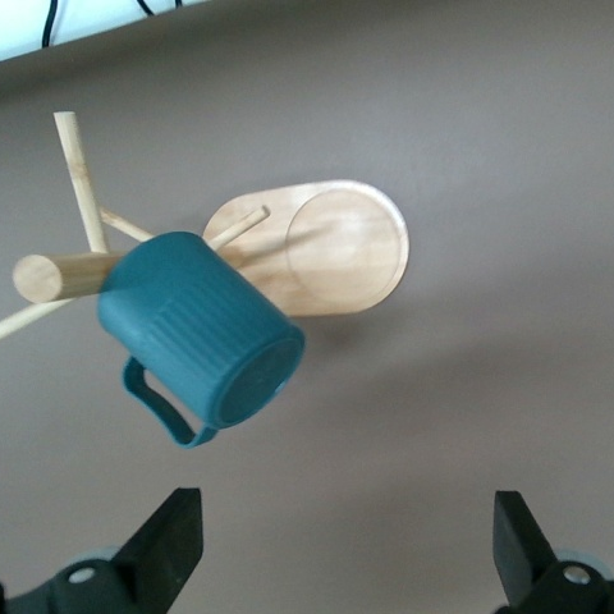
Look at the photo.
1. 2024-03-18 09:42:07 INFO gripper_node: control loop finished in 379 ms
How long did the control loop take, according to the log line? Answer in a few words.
379 ms
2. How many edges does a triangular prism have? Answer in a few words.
Nine edges
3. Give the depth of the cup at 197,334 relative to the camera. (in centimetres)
26.2 centimeters
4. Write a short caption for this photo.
Teal mug on a wooden mug tree
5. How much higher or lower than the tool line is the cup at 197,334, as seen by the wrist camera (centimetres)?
4.2 centimeters up
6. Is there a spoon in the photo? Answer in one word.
No
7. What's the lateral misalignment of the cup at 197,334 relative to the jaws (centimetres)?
8.7 centimeters left
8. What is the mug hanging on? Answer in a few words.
A peg of the wooden stand
